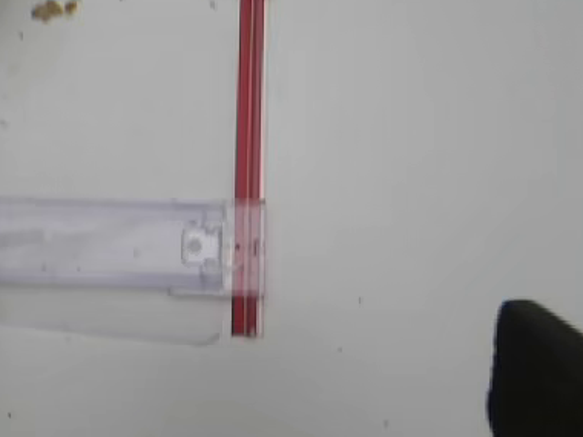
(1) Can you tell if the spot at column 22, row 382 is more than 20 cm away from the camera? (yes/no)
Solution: Yes
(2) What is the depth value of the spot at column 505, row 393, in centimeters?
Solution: The spot at column 505, row 393 sits about 11.9 cm away.
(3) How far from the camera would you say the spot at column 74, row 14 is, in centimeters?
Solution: Depth: 30.2 cm.
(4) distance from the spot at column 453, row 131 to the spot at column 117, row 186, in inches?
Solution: That's roughly 5.4 in.
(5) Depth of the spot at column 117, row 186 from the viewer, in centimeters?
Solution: 29.2 cm.
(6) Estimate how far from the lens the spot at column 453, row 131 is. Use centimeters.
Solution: Somewhere near 31.0 cm.
